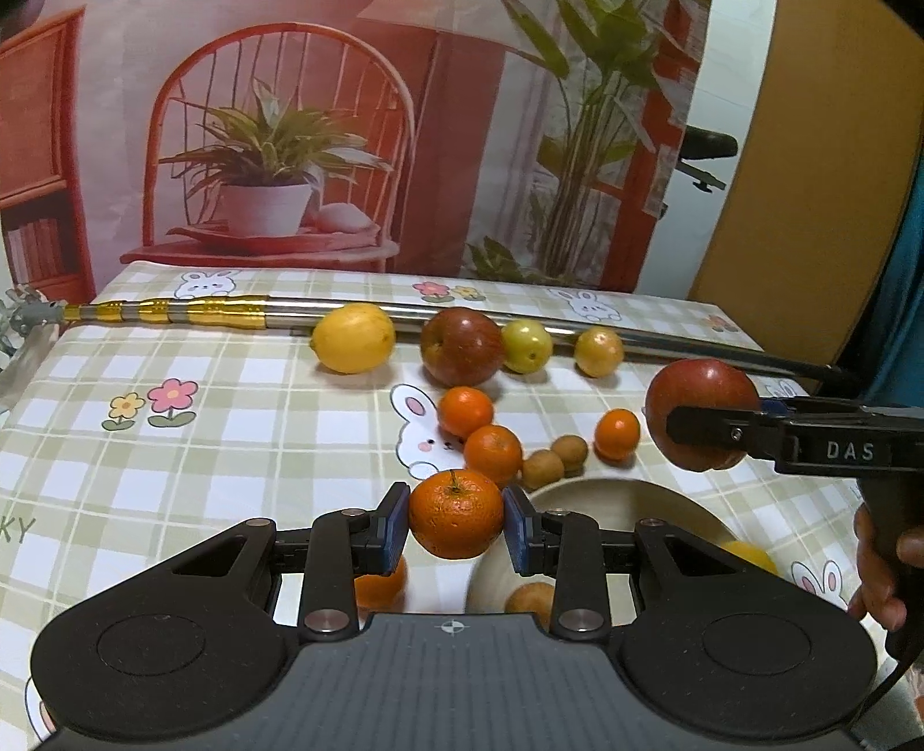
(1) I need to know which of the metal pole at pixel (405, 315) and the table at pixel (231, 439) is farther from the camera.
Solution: metal pole
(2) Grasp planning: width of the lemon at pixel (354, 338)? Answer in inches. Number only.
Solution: 2.4
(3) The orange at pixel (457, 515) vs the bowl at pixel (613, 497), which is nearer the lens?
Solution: orange
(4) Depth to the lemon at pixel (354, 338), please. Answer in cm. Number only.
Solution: 30.3
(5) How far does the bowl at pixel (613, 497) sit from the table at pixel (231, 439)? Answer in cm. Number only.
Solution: 24.9
